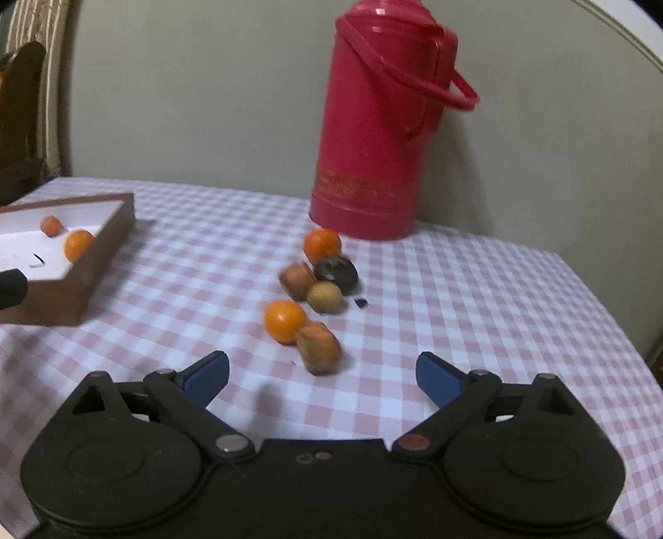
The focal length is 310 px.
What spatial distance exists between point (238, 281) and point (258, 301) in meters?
0.04

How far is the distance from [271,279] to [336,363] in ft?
0.42

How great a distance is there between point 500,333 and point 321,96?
17.09 inches

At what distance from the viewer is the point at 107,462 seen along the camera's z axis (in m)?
0.04

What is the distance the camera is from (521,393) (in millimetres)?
77

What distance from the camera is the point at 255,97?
45.8 cm

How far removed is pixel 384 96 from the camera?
29.9cm

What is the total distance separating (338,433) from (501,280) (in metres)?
0.30

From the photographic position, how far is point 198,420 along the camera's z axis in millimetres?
63

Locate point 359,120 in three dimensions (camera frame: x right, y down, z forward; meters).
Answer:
(0.041, -0.187, 0.326)

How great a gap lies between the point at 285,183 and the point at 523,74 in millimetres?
476

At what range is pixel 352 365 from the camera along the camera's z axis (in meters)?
0.21

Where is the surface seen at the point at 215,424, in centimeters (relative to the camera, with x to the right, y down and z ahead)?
(-2.5, 3.3, 6.3)

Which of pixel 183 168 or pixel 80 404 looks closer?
pixel 80 404

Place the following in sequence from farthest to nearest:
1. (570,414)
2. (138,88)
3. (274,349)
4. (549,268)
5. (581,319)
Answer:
(138,88)
(549,268)
(581,319)
(274,349)
(570,414)

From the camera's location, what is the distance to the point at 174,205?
0.42m

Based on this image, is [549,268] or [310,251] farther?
[549,268]

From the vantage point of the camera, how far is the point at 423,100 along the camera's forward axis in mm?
299

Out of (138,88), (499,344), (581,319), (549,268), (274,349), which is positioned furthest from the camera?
(138,88)

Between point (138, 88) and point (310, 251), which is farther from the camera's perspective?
point (138, 88)

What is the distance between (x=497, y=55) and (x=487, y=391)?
0.54m

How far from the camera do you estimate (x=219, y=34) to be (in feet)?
1.31

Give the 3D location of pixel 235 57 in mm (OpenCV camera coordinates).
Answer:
(-156, -392, 422)
